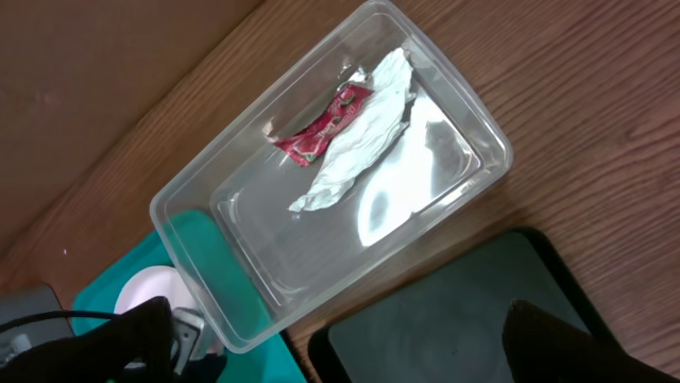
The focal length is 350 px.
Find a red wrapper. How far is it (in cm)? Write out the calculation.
Location: (305, 145)
Endpoints: (289, 155), (370, 90)
Size in pixels = √((370 − 289)² + (155 − 90)²) = 104 px
Real size ≈ 11.7 cm
Distance from the camera = focal length × real size / size in pixels = 350 × 11.7 / 104 = 39.4 cm
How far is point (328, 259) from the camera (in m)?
0.411
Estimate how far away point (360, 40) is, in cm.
33.3
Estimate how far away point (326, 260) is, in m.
0.411
